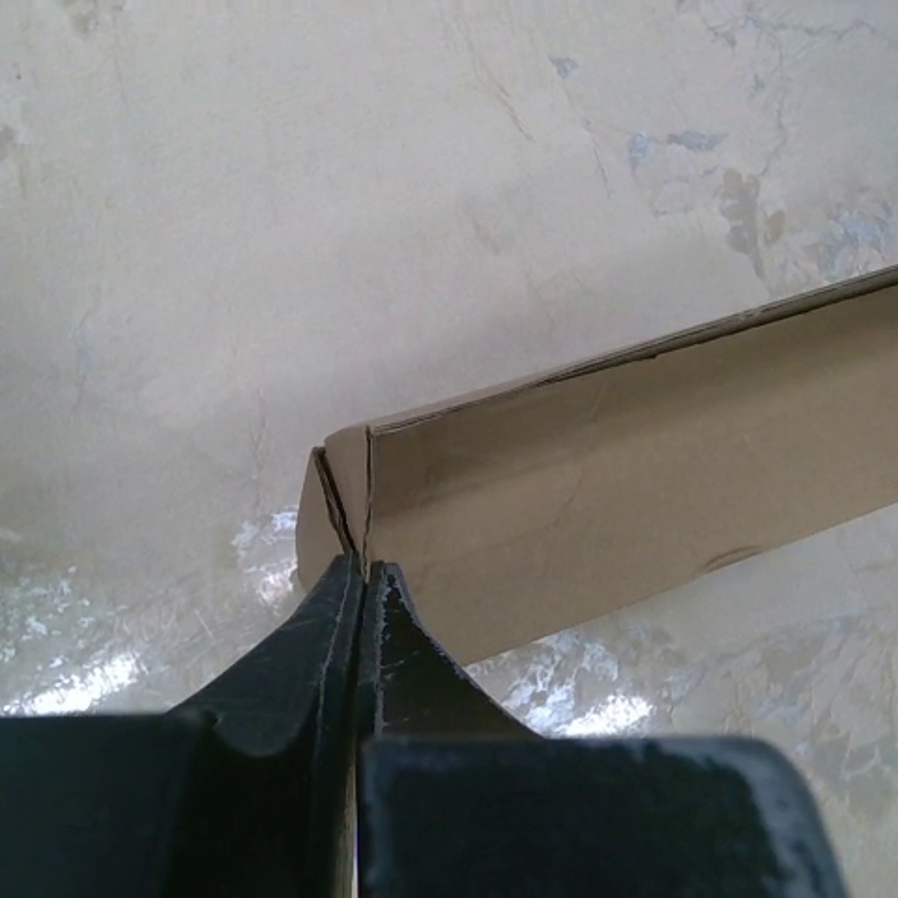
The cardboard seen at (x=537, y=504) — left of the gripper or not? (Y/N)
N

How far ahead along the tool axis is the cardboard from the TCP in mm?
34 millimetres

